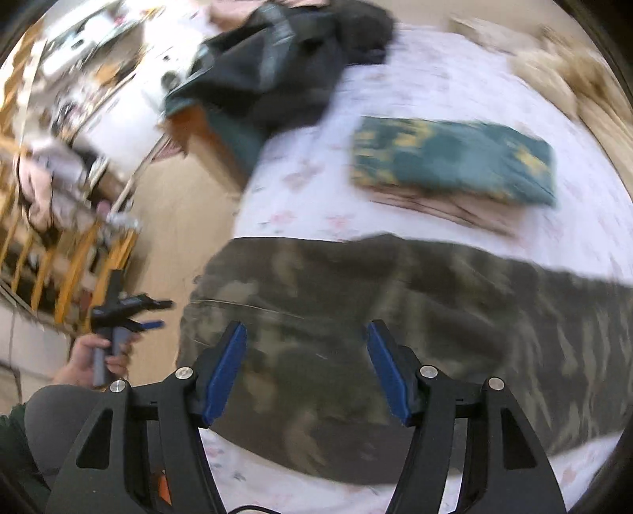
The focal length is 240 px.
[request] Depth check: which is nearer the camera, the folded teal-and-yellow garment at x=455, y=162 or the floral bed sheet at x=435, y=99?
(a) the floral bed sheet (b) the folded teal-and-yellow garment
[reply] (b)
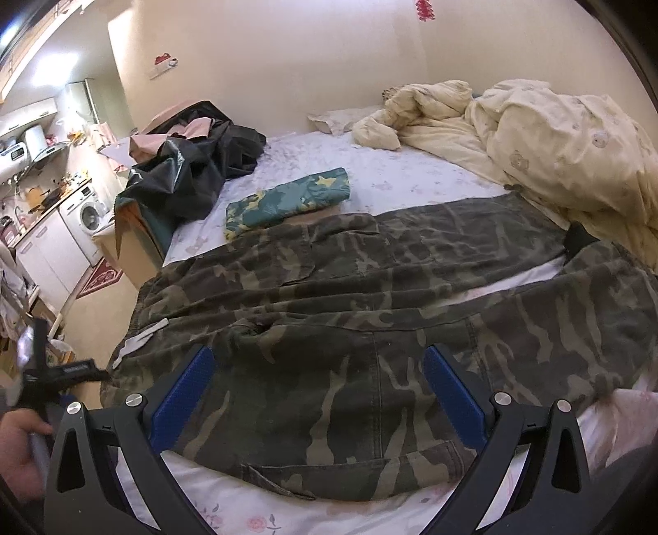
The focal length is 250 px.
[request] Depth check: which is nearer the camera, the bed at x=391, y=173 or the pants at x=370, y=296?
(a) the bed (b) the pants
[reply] (b)
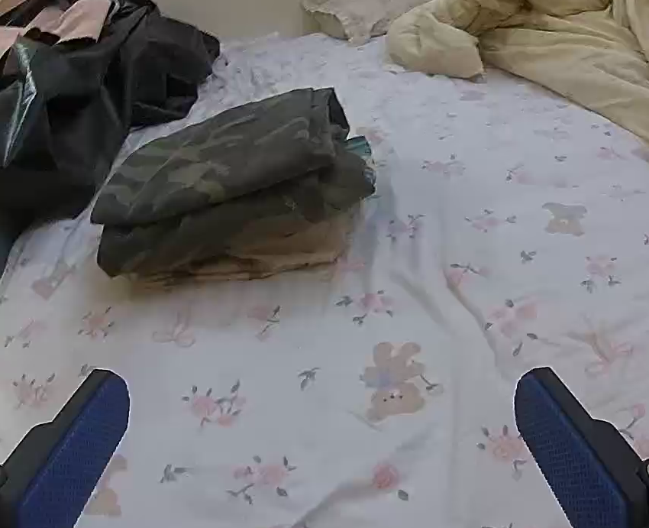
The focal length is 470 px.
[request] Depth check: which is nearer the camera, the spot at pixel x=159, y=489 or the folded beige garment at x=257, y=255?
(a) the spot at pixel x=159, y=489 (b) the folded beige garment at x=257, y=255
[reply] (a)
